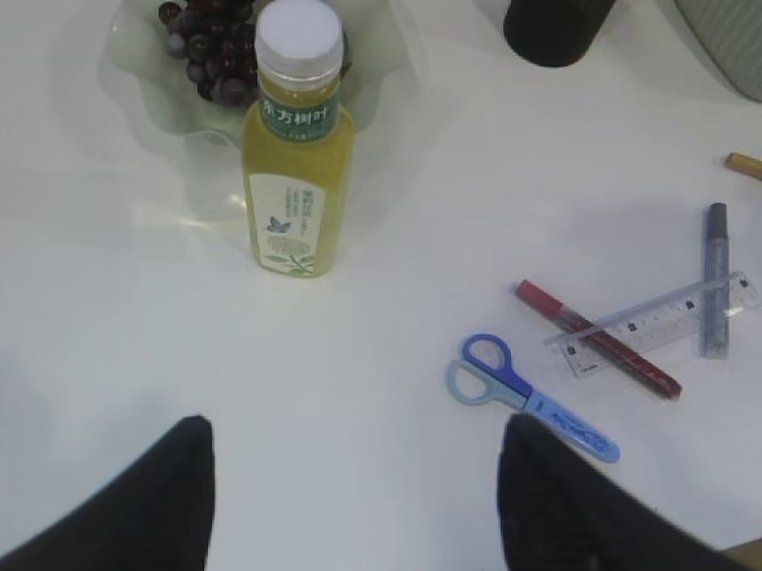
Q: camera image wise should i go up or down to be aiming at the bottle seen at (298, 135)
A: In the picture, up.
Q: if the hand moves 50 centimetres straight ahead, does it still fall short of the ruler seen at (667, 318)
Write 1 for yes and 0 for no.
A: 0
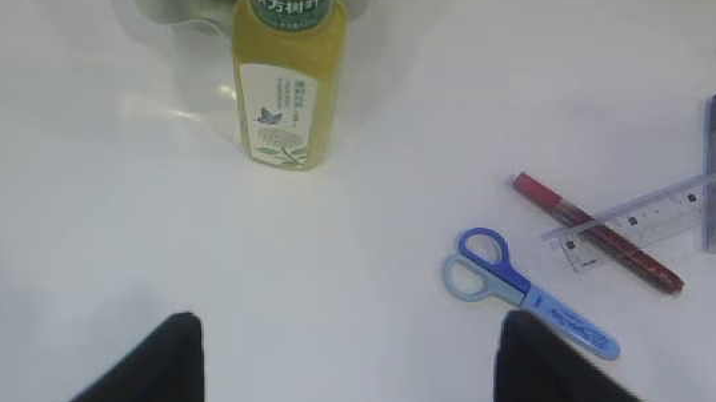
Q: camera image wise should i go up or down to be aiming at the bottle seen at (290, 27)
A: In the picture, up.
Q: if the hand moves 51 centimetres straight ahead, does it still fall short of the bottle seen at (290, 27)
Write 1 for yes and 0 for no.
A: 0
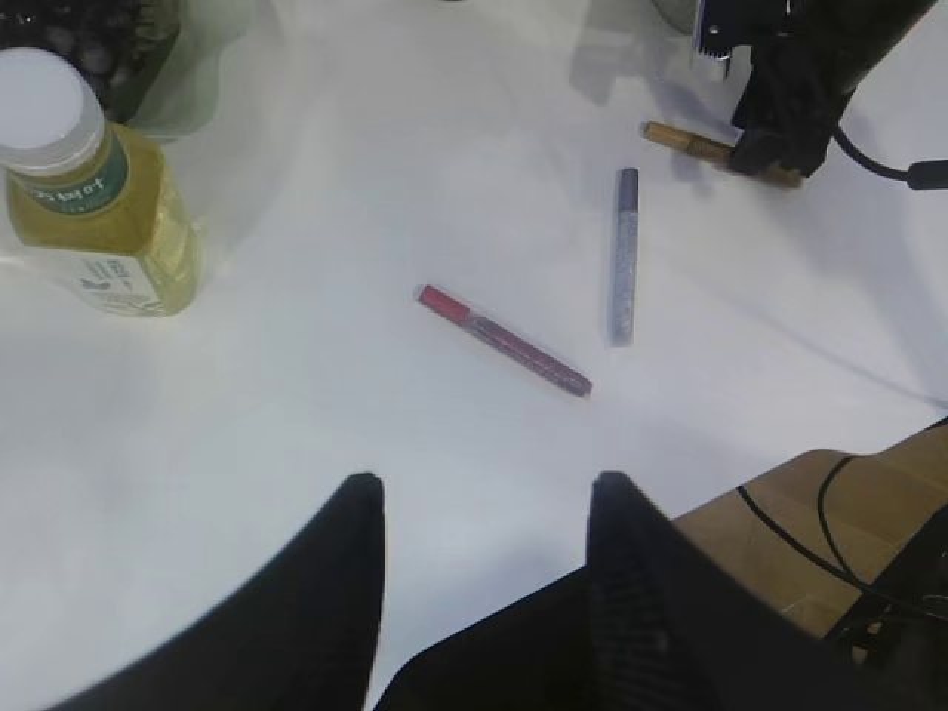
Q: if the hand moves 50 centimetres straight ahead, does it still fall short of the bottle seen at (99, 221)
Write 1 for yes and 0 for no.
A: 0
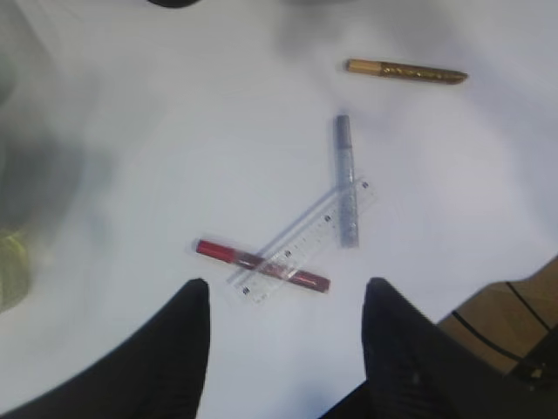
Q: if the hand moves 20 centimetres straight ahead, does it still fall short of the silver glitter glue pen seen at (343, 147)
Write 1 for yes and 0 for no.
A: 1
